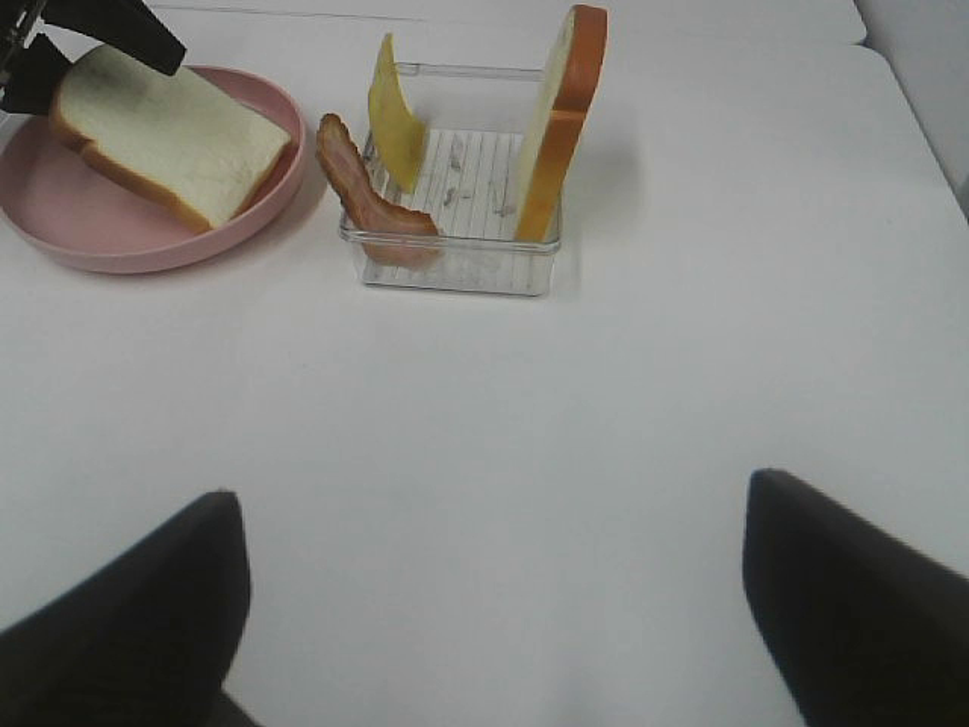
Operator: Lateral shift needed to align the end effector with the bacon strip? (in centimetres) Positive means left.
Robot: 6.1
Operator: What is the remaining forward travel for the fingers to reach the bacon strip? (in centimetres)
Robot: 35.5
